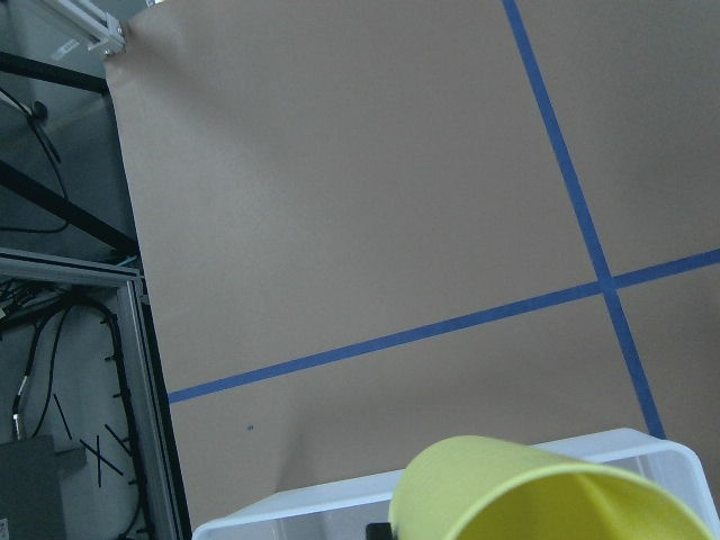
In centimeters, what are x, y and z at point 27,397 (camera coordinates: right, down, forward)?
(-89.2, 33.4, 139.7)

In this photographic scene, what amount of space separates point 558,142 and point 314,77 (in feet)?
0.732

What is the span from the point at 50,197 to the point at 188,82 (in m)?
0.936

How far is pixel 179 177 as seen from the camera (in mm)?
510

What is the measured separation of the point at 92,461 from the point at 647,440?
137.3cm

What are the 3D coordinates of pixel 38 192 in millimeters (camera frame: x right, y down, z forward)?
(-759, -189, 1232)

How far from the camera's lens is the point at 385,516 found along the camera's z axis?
421 mm

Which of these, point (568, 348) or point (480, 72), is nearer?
point (568, 348)

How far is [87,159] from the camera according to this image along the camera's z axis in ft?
5.131

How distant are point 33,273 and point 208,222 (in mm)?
818

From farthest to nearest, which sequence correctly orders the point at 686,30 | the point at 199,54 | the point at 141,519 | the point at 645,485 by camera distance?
the point at 141,519, the point at 199,54, the point at 686,30, the point at 645,485

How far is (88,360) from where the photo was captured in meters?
1.356

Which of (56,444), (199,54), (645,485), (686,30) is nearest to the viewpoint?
(645,485)

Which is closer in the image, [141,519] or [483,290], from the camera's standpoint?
[483,290]

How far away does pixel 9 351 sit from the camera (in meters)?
1.433

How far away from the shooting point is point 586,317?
15.59 inches

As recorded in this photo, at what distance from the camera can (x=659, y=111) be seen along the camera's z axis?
395 millimetres

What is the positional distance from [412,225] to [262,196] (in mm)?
144

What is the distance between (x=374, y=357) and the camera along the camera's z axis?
439 millimetres

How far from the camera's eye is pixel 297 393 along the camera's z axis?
45.5 centimetres

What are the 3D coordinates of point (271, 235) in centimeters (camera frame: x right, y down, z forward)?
(-8.1, -3.4, 47.6)

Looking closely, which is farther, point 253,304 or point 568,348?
point 253,304

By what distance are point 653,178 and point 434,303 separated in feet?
0.621
